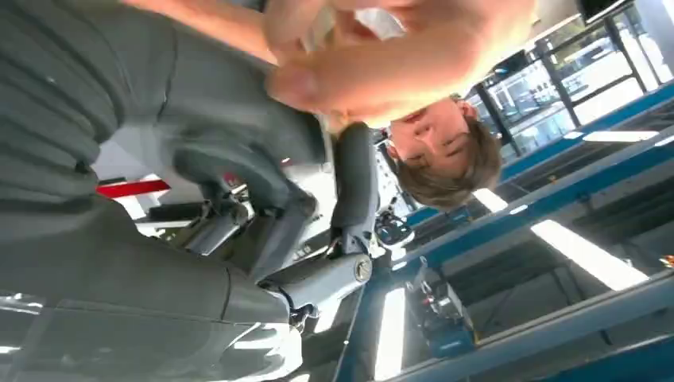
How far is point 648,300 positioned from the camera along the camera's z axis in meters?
1.909

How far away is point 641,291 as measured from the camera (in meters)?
1.910

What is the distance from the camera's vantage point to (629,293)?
6.357 ft

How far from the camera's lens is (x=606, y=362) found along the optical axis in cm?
176.4

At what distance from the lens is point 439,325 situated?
6.962ft

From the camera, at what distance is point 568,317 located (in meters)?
2.033

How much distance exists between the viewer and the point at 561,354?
208.6 cm

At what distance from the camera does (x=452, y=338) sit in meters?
2.048

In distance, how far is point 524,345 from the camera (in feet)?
6.884

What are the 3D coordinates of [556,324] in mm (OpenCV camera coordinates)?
(1320, 787, 2050)
